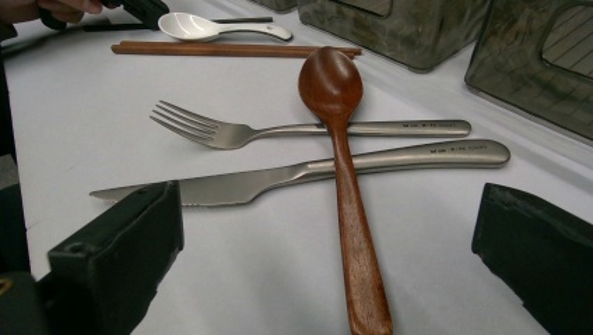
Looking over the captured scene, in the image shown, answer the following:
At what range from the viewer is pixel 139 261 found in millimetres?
65

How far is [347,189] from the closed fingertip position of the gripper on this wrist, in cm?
4.1

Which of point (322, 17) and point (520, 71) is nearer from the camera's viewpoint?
point (520, 71)

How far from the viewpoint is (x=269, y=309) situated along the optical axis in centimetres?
12.6

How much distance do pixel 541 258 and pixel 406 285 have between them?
63 mm

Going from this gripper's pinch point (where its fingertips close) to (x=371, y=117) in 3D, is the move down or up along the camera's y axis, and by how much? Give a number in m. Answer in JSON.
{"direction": "up", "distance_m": 0.038}

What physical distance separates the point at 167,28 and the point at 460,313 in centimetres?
32.2

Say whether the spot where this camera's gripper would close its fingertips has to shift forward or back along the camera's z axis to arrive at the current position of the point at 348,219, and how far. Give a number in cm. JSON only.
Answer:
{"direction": "forward", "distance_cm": 2.8}

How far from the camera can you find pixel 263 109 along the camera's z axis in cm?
21.4

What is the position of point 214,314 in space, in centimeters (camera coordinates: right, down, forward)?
(-3.4, 6.2, 12.7)

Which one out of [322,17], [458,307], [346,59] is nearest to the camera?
[458,307]

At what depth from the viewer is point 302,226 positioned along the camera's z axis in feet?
0.49

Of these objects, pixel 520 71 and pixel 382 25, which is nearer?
pixel 520 71

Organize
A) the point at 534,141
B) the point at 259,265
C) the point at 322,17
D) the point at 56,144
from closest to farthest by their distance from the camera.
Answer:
1. the point at 259,265
2. the point at 534,141
3. the point at 56,144
4. the point at 322,17

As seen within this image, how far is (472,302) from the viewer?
11.5cm

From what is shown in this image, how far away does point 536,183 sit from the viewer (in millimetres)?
144

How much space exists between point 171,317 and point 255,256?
4.3cm

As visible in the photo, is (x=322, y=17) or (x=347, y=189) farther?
(x=322, y=17)

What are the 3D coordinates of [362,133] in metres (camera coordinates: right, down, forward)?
(0.040, -0.020, 0.181)

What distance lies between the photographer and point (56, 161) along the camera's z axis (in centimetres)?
21.3

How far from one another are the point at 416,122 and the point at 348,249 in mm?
91

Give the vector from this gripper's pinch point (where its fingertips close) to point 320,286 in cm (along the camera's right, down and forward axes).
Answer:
(0.2, 4.4, 1.6)

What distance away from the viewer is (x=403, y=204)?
0.485 ft

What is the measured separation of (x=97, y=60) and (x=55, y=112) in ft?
0.28

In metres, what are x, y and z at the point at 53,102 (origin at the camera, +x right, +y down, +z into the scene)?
(-0.216, -0.058, 0.269)

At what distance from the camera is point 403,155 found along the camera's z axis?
0.16 m

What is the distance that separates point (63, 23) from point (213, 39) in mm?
199
